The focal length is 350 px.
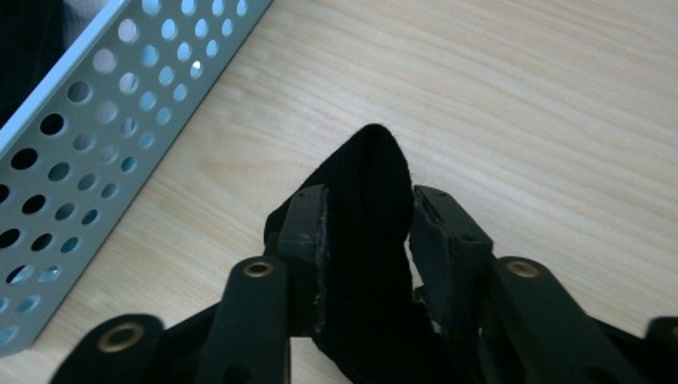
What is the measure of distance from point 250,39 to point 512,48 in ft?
0.52

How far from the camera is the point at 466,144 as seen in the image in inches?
7.57

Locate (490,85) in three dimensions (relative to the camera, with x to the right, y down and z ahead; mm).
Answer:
(89, -62, 201)

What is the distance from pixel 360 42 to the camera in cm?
21.0

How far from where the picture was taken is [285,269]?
70 millimetres

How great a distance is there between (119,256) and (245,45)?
0.14 m

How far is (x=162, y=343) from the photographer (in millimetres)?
57

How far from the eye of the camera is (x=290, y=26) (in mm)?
214

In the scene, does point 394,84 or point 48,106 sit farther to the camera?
point 394,84

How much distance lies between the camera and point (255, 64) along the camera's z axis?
207mm

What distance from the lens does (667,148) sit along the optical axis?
189 mm

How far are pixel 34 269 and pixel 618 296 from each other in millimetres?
271

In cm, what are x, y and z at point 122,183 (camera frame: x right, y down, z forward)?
(-10.7, -0.5, 17.1)

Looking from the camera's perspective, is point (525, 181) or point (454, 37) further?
point (454, 37)

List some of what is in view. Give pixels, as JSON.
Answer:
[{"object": "black sock", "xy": [368, 240]}]

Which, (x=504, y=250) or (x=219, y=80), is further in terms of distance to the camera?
(x=219, y=80)

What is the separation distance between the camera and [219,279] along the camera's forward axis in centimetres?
17.7

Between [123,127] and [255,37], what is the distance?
9.8 centimetres
